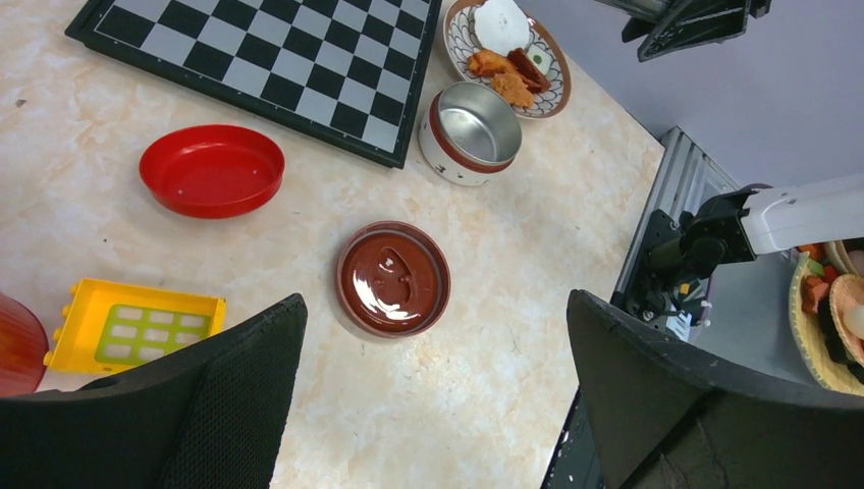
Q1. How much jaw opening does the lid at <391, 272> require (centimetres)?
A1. Probably around 11.3 centimetres.

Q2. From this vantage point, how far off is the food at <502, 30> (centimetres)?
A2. It's 62.5 centimetres away.

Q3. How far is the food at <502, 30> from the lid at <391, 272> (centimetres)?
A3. It comes to 40.5 centimetres.

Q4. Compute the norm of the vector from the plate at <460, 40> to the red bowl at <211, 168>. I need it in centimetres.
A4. Just about 37.1 centimetres.

